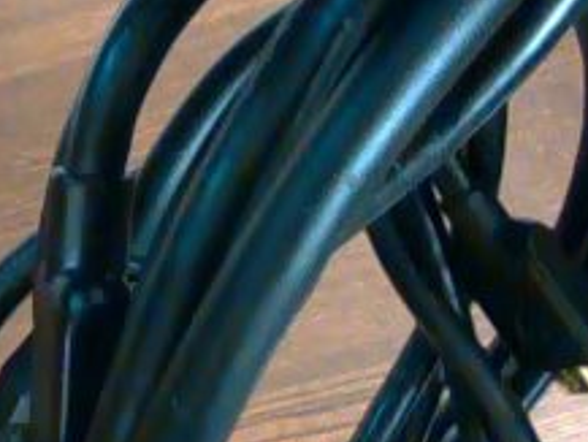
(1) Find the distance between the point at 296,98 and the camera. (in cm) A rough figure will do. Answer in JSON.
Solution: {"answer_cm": 8}
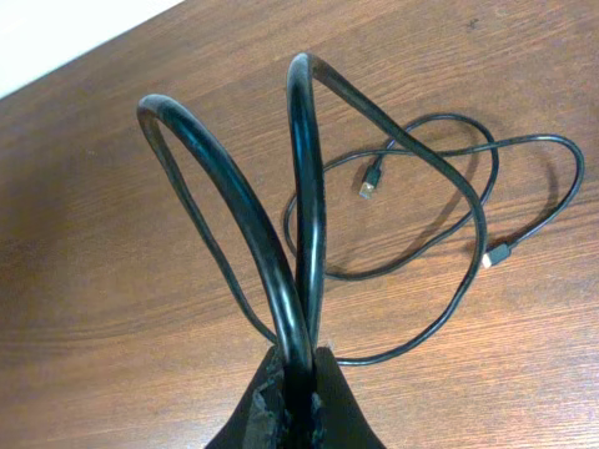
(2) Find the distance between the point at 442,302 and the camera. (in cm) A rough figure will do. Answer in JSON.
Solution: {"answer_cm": 37}
